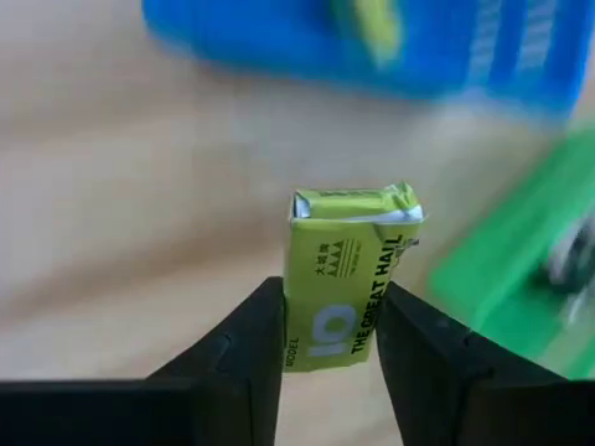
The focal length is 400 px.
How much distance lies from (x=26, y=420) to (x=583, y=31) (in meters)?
0.194

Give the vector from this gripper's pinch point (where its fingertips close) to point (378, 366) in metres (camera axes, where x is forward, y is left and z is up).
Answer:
(0.113, -0.036, -0.059)

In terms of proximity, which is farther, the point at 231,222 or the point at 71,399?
the point at 231,222

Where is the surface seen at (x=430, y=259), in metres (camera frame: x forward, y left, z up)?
(0.221, -0.073, -0.020)

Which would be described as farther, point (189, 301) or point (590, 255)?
point (590, 255)

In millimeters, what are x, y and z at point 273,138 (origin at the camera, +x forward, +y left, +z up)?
(182, 11, 38)

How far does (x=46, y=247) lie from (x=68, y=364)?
0.174 ft

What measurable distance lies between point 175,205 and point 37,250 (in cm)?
5.7

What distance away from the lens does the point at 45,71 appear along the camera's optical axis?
5.93 inches

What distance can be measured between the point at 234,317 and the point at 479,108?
0.190 meters

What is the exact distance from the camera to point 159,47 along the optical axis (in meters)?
0.161

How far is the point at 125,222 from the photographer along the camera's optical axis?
6.65 inches

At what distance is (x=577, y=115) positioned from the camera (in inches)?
9.28

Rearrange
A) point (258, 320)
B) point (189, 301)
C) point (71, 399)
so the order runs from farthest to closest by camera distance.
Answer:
point (189, 301) > point (258, 320) > point (71, 399)

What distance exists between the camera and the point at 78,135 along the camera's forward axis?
6.22 inches

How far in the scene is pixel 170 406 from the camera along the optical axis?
35 mm

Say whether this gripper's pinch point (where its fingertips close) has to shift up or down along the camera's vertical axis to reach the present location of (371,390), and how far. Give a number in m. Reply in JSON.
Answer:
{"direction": "down", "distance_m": 0.074}

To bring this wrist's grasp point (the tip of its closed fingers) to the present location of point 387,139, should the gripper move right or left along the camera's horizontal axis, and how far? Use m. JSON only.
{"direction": "right", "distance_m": 0.036}

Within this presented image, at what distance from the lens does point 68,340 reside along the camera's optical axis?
17.0 centimetres

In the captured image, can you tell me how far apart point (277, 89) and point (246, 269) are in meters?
0.083

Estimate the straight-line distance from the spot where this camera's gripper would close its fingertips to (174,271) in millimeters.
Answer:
95

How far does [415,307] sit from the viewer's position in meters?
0.086

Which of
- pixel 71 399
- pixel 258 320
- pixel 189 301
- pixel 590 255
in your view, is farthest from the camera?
pixel 590 255

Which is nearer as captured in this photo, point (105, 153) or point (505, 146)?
point (105, 153)

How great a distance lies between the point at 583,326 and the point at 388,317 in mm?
210

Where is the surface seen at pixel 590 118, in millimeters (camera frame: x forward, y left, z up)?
(240, -175, 62)

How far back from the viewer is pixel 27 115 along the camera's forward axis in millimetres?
151
